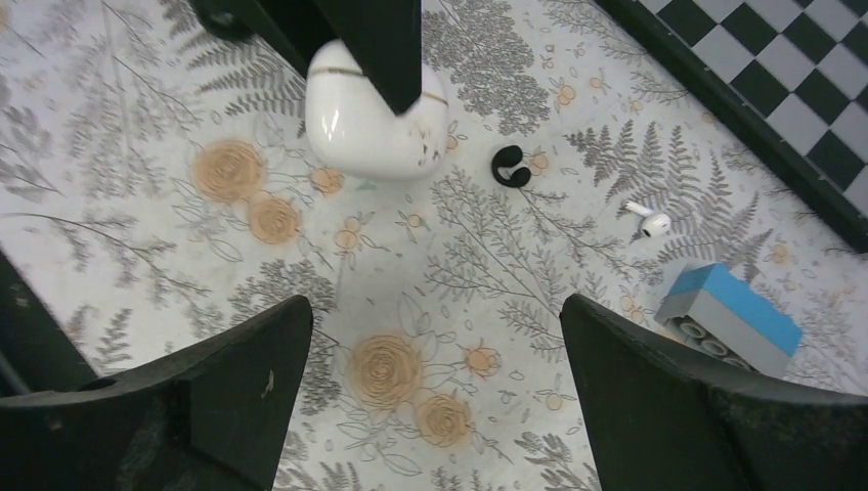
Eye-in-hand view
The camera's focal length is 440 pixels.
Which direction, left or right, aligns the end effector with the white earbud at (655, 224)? Right
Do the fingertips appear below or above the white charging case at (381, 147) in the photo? Below
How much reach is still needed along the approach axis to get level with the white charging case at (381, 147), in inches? 1.4 in
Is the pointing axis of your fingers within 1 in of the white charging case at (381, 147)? No
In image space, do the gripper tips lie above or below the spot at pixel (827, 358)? Above
